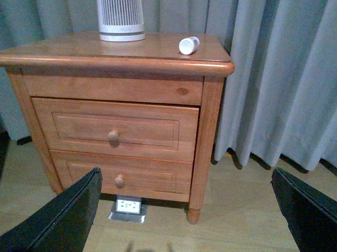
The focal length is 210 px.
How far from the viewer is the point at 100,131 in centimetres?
50.8

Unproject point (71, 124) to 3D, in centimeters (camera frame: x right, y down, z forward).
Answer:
(-23.6, -0.9, 50.9)

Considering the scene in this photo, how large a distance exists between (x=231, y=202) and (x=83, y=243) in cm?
75.3

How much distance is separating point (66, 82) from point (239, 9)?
1.692ft

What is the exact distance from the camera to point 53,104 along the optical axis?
0.484m

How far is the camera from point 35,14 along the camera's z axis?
774 millimetres

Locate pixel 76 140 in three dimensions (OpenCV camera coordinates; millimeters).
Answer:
(-234, 32, 534)

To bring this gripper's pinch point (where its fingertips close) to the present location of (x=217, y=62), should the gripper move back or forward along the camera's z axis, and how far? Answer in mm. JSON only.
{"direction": "forward", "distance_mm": 285}

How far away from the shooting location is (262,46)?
68.1cm

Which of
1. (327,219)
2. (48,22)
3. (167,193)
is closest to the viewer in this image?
(327,219)

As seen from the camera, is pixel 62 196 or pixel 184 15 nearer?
pixel 62 196

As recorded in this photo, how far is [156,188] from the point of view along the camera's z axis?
59.2 cm

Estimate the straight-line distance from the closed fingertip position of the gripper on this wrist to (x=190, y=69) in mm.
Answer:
318

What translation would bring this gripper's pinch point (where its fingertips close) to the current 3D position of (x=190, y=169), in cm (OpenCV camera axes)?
(4.9, 8.1, 43.7)

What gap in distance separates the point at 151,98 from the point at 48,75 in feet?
0.738

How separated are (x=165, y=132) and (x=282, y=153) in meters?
0.675

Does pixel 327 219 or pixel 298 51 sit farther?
pixel 298 51

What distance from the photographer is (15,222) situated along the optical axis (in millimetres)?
674

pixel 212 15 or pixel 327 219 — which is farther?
pixel 212 15

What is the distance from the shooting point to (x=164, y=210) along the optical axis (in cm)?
71.9

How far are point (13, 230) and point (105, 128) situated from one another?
0.452m

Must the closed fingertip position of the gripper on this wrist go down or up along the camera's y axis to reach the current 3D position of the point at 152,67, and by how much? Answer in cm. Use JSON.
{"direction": "up", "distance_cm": 13.7}

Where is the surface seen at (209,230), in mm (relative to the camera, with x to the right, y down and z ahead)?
(130, 323, 659)

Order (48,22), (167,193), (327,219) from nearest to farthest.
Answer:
(327,219), (167,193), (48,22)

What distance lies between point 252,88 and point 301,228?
0.737m

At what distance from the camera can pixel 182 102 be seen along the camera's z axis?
0.441 meters

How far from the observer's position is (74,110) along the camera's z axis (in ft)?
1.597
